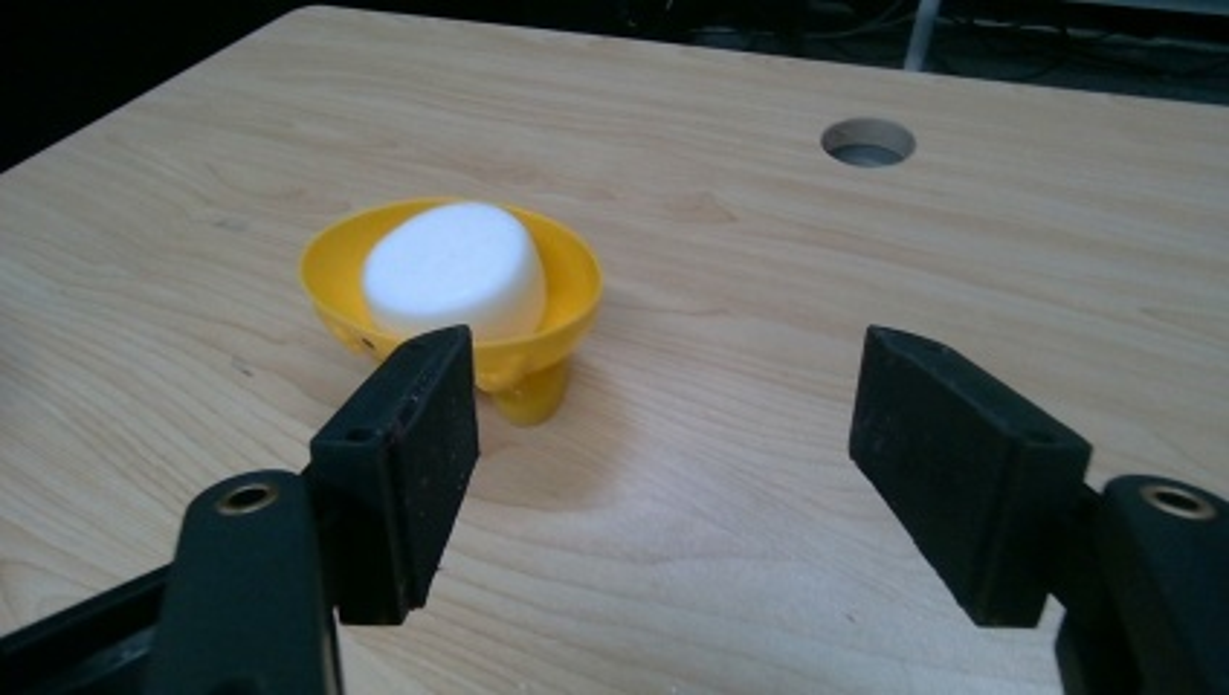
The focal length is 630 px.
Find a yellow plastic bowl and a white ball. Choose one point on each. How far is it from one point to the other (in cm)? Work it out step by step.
Yellow plastic bowl: pixel (523, 363), depth ≈ 21.5 cm
White ball: pixel (453, 264), depth ≈ 22.4 cm
Gap across the image ≈ 4.4 cm
Depth gap = 22.4 - 21.5 = 0.9 cm
Straight-line distance = √(gap across the image² + depth gap²) = √(4.4² + 0.9²) = 4.5 cm
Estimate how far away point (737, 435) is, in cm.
23.6
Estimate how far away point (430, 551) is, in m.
0.081
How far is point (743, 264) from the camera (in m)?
0.297
